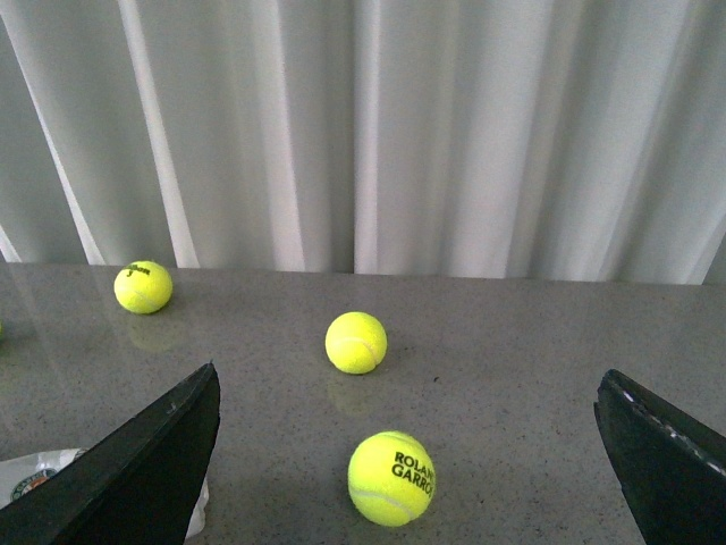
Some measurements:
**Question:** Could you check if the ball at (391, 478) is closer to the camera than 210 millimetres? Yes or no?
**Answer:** no

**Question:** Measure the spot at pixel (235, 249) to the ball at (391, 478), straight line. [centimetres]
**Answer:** 50.1 centimetres

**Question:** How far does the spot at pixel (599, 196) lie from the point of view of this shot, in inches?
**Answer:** 24.8 inches

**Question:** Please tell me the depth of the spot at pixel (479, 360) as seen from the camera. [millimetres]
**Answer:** 530 millimetres

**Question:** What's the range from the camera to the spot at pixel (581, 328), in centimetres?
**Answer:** 59.1 centimetres

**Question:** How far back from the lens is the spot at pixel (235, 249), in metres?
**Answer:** 0.731 metres

